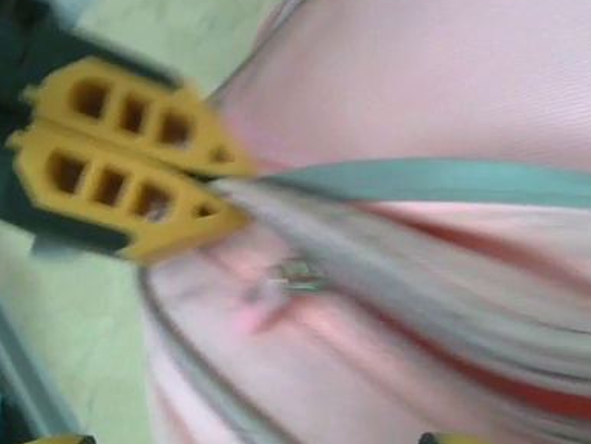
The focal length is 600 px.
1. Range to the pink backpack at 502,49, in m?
Roughly 0.209 metres.
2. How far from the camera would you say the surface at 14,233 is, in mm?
Roughly 502 millimetres.
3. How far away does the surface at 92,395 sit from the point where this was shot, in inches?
Roughly 14.6 inches.
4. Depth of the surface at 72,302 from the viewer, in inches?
Roughly 16.5 inches.
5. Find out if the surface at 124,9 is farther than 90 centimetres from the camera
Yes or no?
No.
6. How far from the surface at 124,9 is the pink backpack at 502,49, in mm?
Roughly 427 millimetres.
